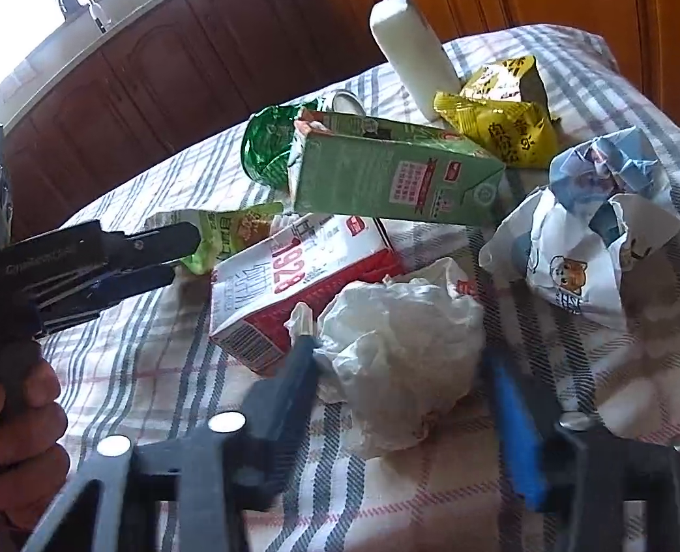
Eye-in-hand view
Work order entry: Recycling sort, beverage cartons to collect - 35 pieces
### Checking: how far is point column 572, row 287 from my camera right now? (in cm) Use a full sentence.
Point column 572, row 287 is at a depth of 10.1 centimeters.

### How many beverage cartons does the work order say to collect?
35 pieces

### Which one is closer up, the crumpled white bag seen at column 402, row 347 or point column 123, row 377? Use a full sentence.
From the camera's viewpoint, the closer of the crumpled white bag seen at column 402, row 347 and point column 123, row 377 is the crumpled white bag seen at column 402, row 347.

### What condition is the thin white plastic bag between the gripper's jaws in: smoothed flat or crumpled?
It is crumpled into a loose ball.

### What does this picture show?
A gripper with blue-tipped jaws reaches toward assorted packaging, including cartons, wrappers and a crumpled plastic bag, on a plaid cloth, with a hand holding another black device at the left.

